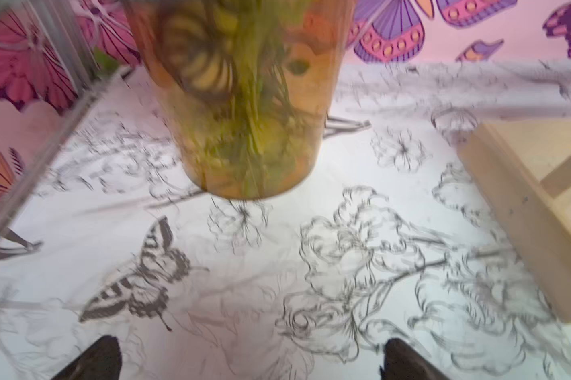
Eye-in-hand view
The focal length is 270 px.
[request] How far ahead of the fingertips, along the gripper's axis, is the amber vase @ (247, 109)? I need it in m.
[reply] ~0.121 meters.
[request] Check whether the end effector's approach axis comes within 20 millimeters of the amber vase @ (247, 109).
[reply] No.
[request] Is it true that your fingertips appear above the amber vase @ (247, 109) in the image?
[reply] No.
